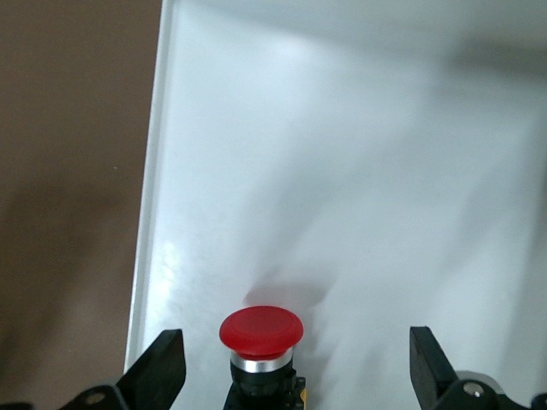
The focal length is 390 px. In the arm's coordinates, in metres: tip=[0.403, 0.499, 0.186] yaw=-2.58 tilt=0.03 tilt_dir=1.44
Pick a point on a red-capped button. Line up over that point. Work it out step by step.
Red-capped button: at (258, 332)
Where the gripper would land: (303, 292)
Offset right in the picture ≈ -0.021 m
Offset up in the picture ≈ -0.011 m
Picture right, in the arm's axes = (cos(yaw), sin(yaw)) = (cos(-2.58), sin(-2.58)) = (-0.846, -0.533)
Picture up, in the arm's axes = (-sin(yaw), cos(yaw)) = (0.533, -0.846)
Move = offset right × picture right + offset up × picture up = -0.021 × (-0.846, -0.533) + (-0.011) × (0.533, -0.846) = (0.012, 0.020) m
Goal = tip + move = (0.403, 0.499) + (0.012, 0.020) = (0.415, 0.519) m
Distance to move = √(0.012² + 0.020²) = 0.023 m
Lined up already (within 0.02 m)? 0.023 ≥ 0.02, so no
